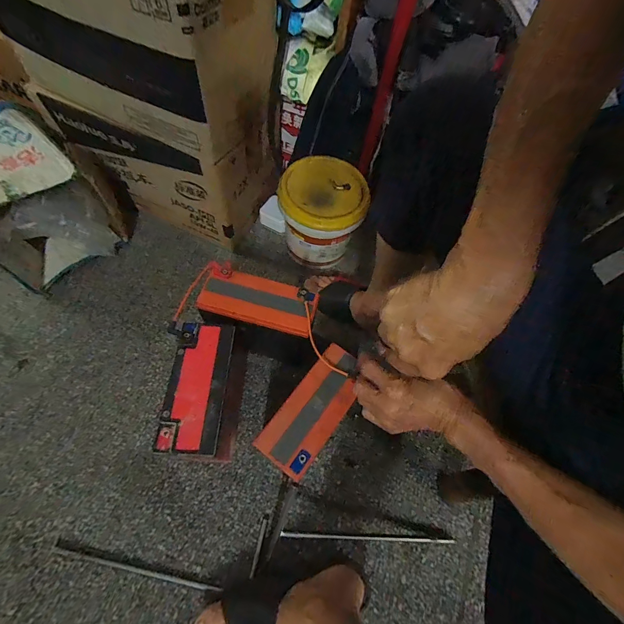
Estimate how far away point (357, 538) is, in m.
0.489
